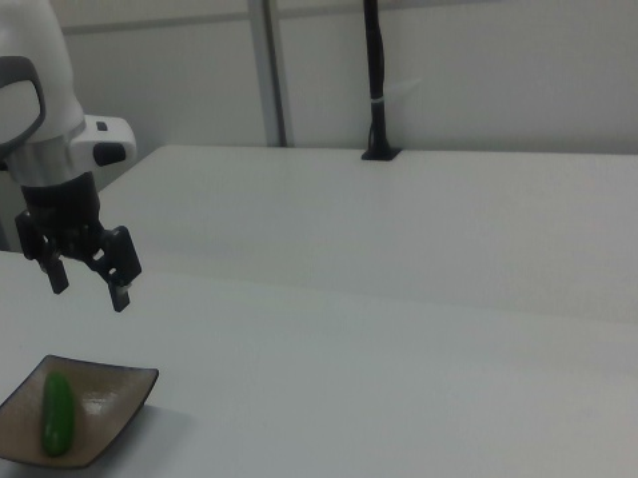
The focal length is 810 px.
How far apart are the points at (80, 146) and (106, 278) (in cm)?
15.2
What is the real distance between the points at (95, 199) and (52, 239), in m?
0.069
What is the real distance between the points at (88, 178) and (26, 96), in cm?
13.7
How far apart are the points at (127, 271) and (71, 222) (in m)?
0.081
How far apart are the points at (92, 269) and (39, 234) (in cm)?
9.7
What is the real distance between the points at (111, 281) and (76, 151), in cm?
15.0
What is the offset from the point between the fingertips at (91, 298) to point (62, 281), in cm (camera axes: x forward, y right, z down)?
1.6, -3.7, -2.1
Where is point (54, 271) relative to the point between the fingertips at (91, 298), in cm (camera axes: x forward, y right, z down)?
0.1, -4.3, -3.1
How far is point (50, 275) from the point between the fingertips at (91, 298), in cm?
5.4
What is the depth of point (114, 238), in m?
0.838
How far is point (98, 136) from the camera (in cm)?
79.3
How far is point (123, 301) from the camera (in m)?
0.894
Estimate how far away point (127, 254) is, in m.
0.856
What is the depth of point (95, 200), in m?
0.847
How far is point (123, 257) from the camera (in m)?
0.851
